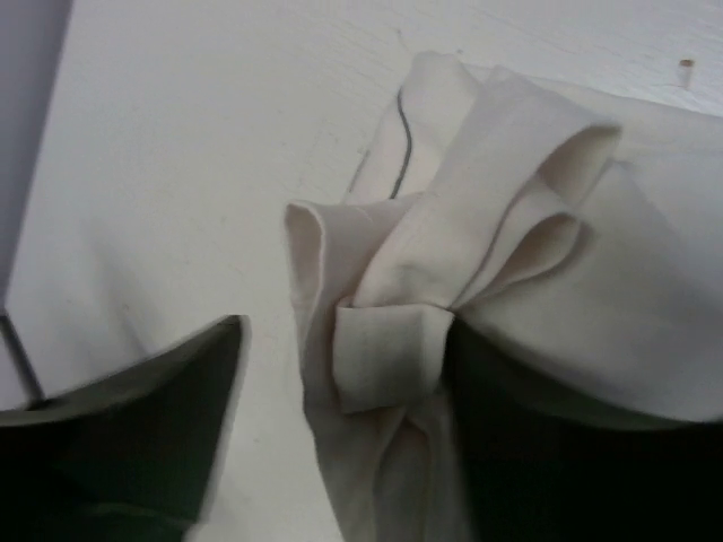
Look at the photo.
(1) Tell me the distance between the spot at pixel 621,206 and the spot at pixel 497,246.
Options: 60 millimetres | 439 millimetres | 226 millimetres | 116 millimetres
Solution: 60 millimetres
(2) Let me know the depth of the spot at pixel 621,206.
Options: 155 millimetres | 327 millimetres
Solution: 155 millimetres
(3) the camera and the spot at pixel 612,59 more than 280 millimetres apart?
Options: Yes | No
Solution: No
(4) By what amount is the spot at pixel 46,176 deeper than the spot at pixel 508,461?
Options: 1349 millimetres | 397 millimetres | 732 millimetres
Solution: 397 millimetres
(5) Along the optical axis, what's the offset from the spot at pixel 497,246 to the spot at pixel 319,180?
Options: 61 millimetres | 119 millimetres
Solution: 119 millimetres
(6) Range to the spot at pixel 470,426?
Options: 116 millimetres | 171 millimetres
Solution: 116 millimetres
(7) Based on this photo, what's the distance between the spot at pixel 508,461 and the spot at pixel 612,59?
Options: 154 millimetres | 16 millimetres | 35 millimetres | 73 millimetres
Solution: 154 millimetres
